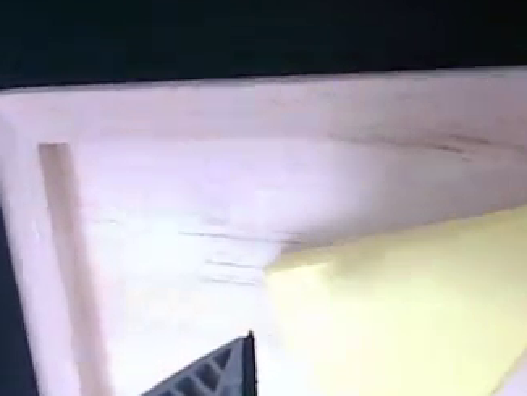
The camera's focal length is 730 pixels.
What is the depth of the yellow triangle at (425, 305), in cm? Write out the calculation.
Actual size ≈ 3.9 cm
Endpoints: (344, 240), (510, 374)
Size in pixels = √((510 - 344)² + (374 - 240)²) = 213 px
Distance from the camera = focal length × actual size / size in pixels = 730 × 3.9 / 213 = 13.4 cm
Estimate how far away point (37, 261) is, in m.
0.16
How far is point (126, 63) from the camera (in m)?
0.14
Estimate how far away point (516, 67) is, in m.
0.13
